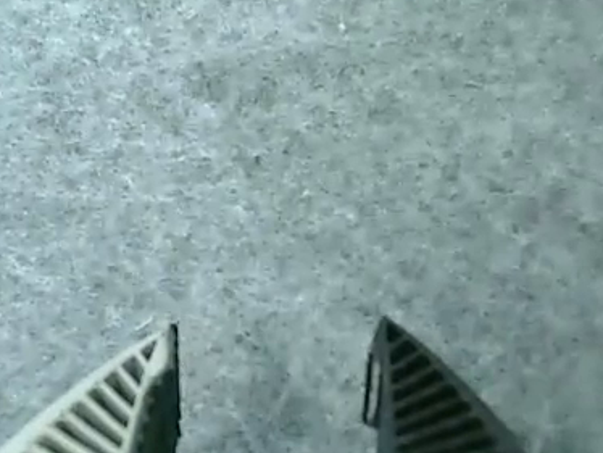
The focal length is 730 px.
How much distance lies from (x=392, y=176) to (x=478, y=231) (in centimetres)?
2.1

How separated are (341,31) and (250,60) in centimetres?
2.1

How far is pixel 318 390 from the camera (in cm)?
14.5

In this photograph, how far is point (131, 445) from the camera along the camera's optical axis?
0.326 feet

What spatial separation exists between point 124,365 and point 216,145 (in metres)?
0.058

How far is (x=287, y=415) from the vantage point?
5.64 inches

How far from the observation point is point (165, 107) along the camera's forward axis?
0.159m

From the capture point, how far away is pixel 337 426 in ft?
0.470

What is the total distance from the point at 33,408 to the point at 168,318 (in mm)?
32

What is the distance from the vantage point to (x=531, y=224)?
15.7cm

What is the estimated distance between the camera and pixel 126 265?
0.489 feet

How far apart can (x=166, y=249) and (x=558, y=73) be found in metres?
0.094

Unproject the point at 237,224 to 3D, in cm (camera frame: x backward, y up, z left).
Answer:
(-15.3, 0.0, 1.3)

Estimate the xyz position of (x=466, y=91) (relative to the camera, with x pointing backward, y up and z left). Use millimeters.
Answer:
(-165, 30, -36)

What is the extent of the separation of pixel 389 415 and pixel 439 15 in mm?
99

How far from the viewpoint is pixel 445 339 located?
0.491ft

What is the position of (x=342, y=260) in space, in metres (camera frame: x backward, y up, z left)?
(-0.152, -0.007, -0.009)

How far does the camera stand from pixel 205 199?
154 mm
